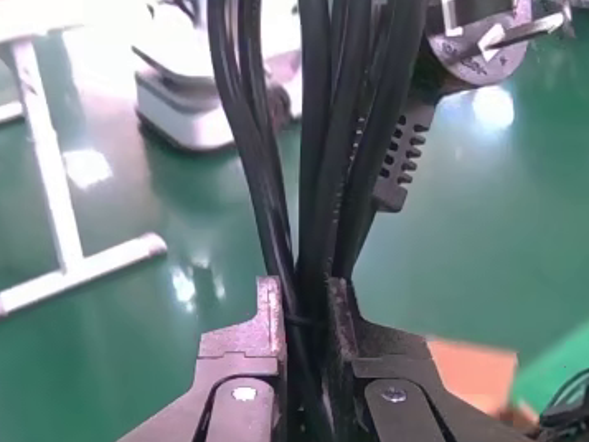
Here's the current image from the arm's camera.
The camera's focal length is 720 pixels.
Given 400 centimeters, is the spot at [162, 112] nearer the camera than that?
Yes

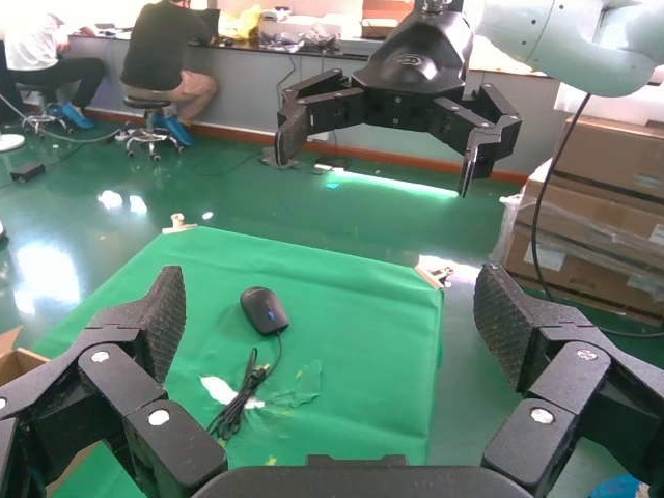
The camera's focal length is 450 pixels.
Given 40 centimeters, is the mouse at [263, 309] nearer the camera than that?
No

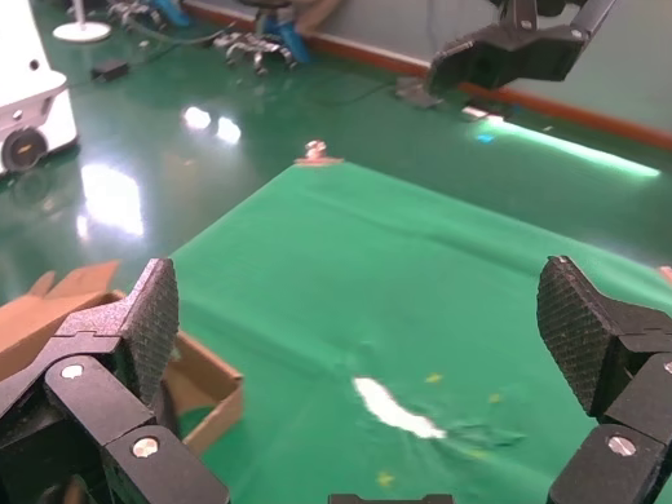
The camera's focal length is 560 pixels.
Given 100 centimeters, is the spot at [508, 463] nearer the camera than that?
Yes

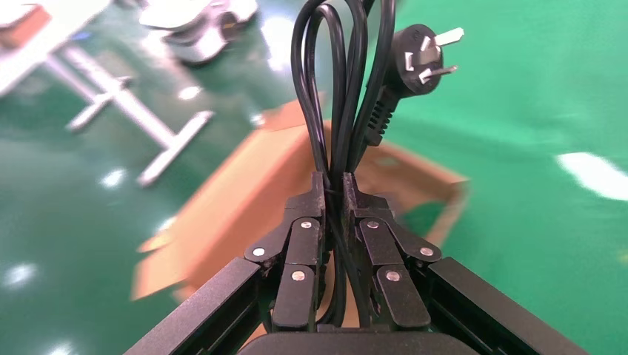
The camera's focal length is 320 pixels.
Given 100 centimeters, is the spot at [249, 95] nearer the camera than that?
No

